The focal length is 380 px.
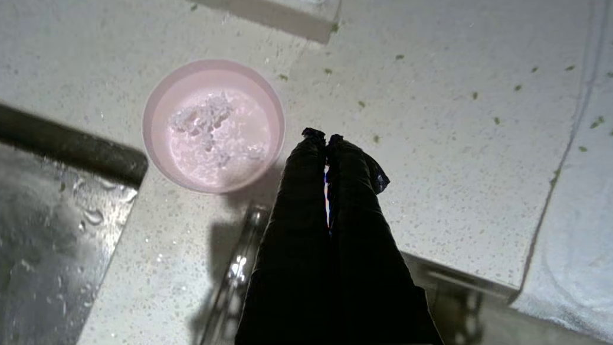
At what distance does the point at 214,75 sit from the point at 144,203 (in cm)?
12.8

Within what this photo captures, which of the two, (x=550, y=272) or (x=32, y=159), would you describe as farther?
(x=32, y=159)

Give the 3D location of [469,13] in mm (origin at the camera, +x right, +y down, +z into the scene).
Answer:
(175, -169, 420)

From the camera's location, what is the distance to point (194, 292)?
1.065ft

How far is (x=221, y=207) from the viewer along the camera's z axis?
341 mm

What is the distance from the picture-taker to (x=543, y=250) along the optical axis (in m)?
0.366

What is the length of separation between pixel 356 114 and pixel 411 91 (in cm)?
6.3

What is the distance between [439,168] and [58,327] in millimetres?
522

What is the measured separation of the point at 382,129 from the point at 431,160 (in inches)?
2.20

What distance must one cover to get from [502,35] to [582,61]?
88 millimetres

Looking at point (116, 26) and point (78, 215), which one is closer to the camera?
point (116, 26)

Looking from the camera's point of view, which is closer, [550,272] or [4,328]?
[550,272]

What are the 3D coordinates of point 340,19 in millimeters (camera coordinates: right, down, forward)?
(36, -157, 400)

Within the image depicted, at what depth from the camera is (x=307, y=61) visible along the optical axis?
38.4 cm

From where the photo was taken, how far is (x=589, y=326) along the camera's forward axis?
14.26 inches

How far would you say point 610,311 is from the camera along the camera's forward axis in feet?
1.186

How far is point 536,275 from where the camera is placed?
14.11 inches

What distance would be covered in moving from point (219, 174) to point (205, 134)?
3.9cm

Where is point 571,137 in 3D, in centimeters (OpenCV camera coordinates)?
(26.8, -3.5, 40.0)

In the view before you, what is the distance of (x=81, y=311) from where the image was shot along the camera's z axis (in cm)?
50.1

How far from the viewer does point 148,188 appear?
33.6 cm
